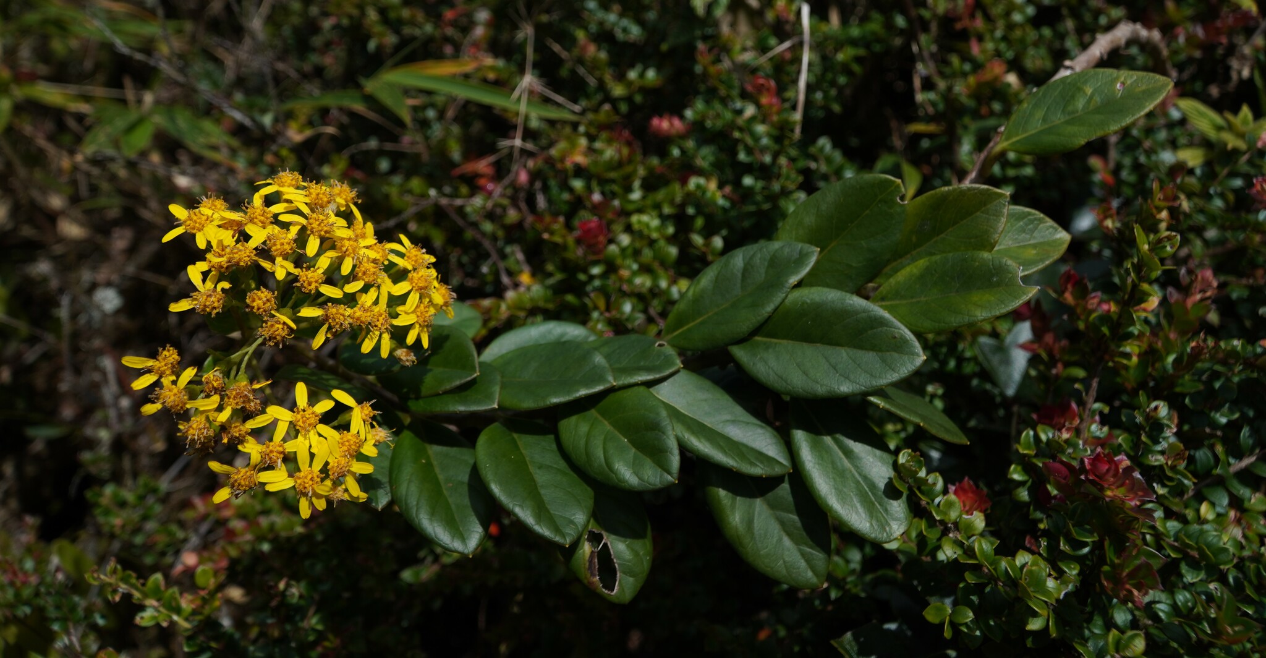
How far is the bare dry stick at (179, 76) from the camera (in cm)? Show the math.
Edges: (90, 19), (262, 130)
Real size ≈ 8.3 cm
Size in pixels = √((262 - 90)² + (130 - 19)²) = 205 px
Focal length ≈ 2230 px
Distance from the camera = focal length × real size / size in pixels = 2230 × 8.3 / 205 = 90.3 cm
